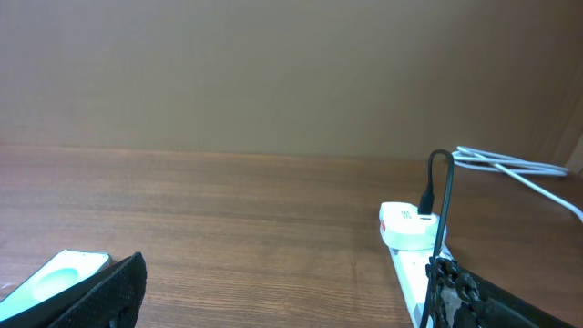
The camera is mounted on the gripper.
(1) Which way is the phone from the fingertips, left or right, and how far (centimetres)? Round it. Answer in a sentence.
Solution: The lateral shift required before the jaws line up with the phone is 25 cm left.
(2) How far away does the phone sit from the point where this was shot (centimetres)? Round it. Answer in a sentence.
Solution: The camera sees the phone at a depth of 33 cm.
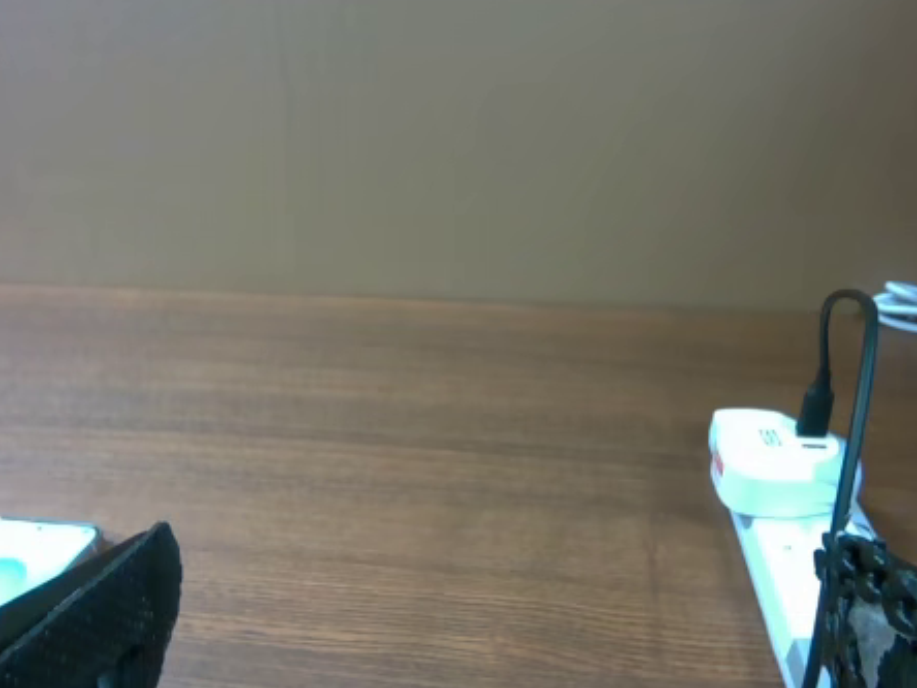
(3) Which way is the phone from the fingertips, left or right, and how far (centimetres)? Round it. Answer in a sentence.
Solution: The lateral shift required before the jaws line up with the phone is 25 cm left.
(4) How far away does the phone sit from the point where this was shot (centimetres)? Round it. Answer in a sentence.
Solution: The camera sees the phone at a depth of 34 cm.
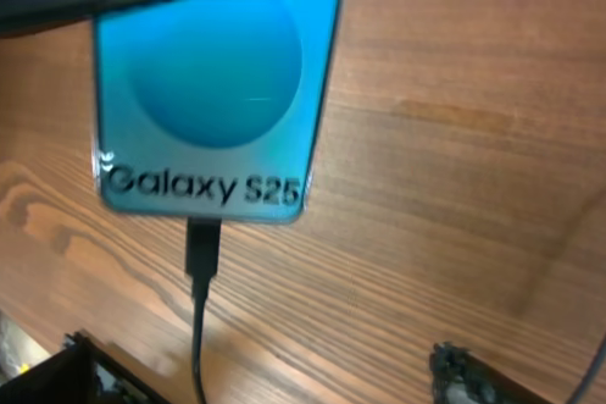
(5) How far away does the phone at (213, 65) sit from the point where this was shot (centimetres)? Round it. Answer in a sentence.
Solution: The camera sees the phone at a depth of 11 cm.
